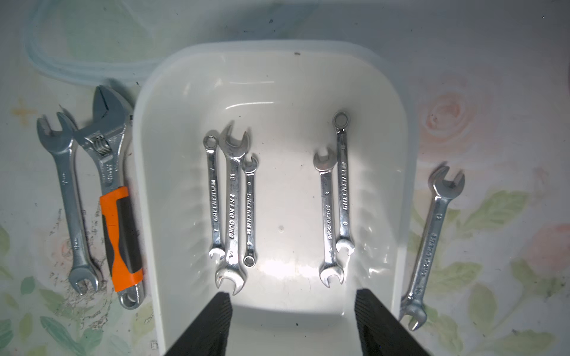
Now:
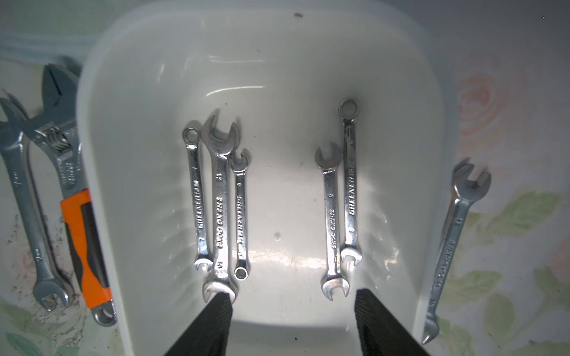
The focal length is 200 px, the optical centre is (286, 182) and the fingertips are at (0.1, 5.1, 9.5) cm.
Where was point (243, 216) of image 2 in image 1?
[252, 210]
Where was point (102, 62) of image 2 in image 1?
[154, 87]
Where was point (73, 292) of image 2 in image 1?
[102, 279]
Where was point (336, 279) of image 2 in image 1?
[332, 268]
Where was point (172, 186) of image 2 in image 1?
[193, 184]
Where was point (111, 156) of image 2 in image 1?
[154, 156]
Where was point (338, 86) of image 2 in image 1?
[330, 102]
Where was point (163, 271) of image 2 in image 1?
[182, 259]
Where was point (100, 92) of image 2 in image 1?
[151, 108]
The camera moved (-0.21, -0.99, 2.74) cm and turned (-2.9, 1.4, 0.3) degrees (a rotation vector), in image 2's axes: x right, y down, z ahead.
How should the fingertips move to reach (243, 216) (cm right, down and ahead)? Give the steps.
Same point in image 1: (252, 210)
Lens distortion: small
Corrected for the turn = (252, 210) rotated by (2.9, -1.4, -0.3) degrees = (247, 200)
Disparity in y = 200 - 216 = -16 px
Pixels from centre = 200 - 182 = 18 px
Depth = (focal length * move down - pixels from centre * move ahead) / disparity = (200 * (-0.99) - 18 * 2.74) / (-16) = (-198 - 49.32) / (-16) = -247.32 / (-16) = 15.5 cm
Right of the camera: about -3.3 cm
Down from the camera: about 2.4 cm
From the fingertips = (right, down, depth) - fingertips = (-3.3, 2.4, 15.5) - (0.1, 5.1, 9.5) = (-3.4, -2.7, 6.0) cm
If I closed now, would that point be between the fingertips? no
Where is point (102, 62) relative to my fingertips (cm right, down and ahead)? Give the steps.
Same point in image 1: (154, 87)
Lens distortion: small
Corrected for the turn = (154, 87) rotated by (2.9, -1.4, -0.3) degrees = (143, 73)
Disparity in x = 143 - 102 = 41 px
Pixels from centre = 143 - 286 = -143 px
Depth = (focal length * move right - pixels from centre * move ahead) / disparity = (200 * (-0.21) - (-143) * 2.74) / 41 = (-42 - (-391.82)) / 41 = 349.82 / 41 = 8.5 cm
Right of the camera: about -7.9 cm
Down from the camera: about -4.8 cm
From the fingertips = (right, down, depth) - fingertips = (-7.9, -4.8, 8.5) - (0.1, 5.1, 9.5) = (-8.0, -9.9, -1.0) cm
If I closed now, would that point be between the fingertips? no
